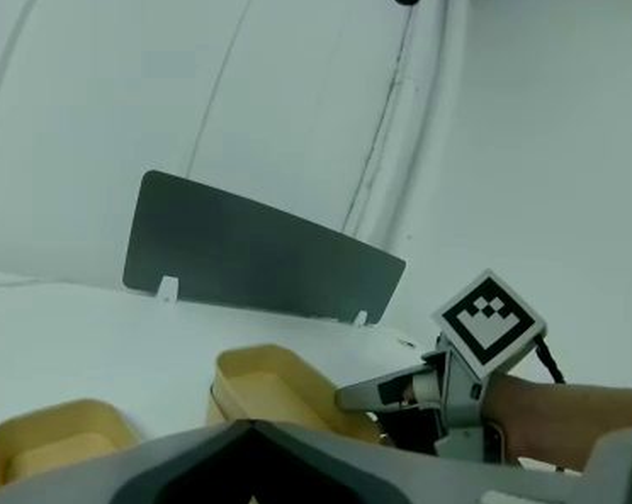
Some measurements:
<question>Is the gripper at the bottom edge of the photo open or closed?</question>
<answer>Hard to tell from this view</answer>
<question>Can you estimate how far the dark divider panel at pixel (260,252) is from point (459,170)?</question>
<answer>33.7in</answer>
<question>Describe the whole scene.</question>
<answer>A white table holds yellowish trays, with a dark panel standing on white clips behind them. On the right, a person's arm reaches in with a grey hand-held gripper that carries a black-and-white patterned marker and is at one of the trays. The walls behind are pale and mostly plain.</answer>
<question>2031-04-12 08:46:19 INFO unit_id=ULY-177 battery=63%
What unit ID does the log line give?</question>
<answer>The unit ID in the log line is ULY-177.</answer>
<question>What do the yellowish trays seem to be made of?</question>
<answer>Possibly plastic or molded paper</answer>
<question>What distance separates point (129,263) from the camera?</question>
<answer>15.8in</answer>
